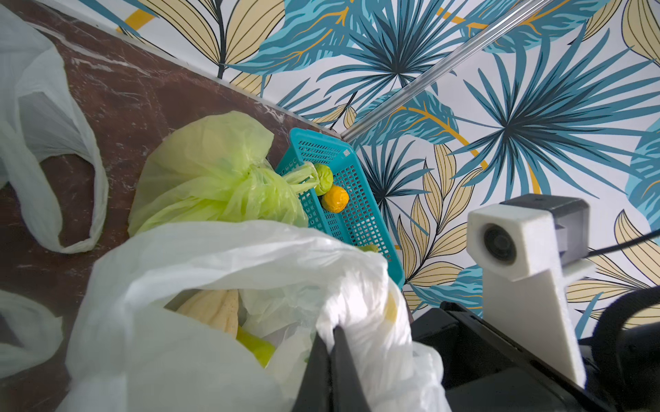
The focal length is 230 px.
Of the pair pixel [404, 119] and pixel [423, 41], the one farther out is pixel [404, 119].
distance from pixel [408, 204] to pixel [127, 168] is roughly 0.76 m
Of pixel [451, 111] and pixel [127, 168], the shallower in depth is pixel [127, 168].
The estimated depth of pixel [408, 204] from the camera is 0.82 m.
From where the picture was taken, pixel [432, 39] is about 0.65 m away.
